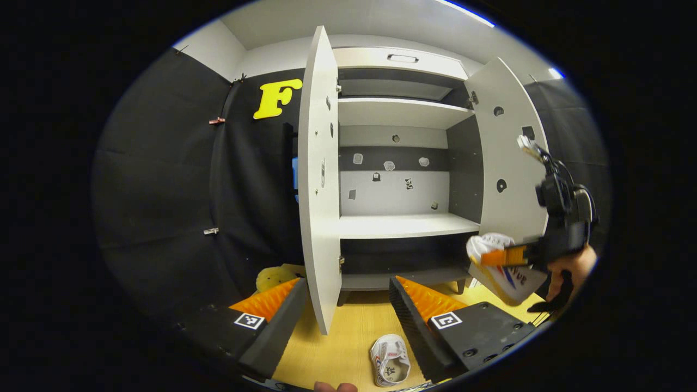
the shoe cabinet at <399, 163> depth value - 71.7 centimetres.
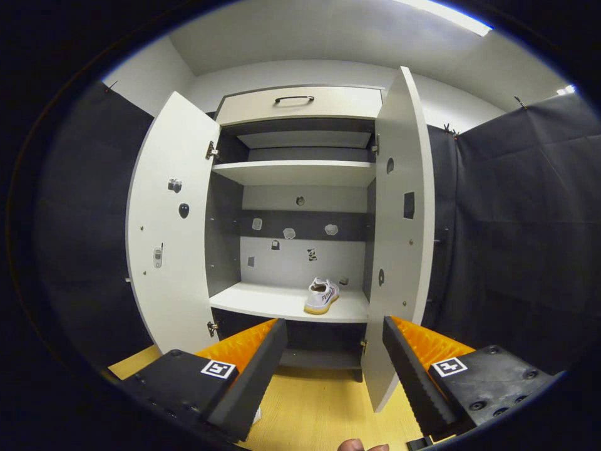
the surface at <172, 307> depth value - 36.5 centimetres.
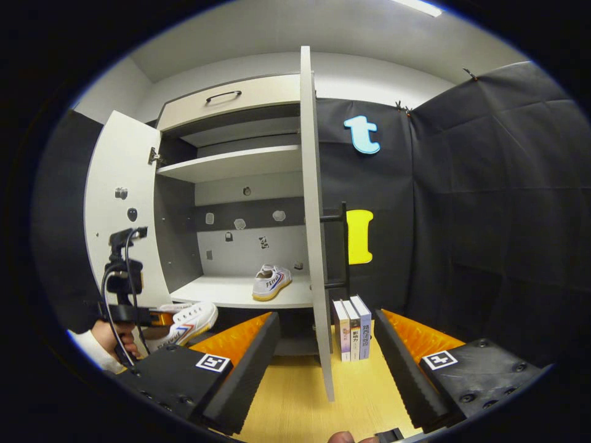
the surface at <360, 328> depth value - 52.3 centimetres.
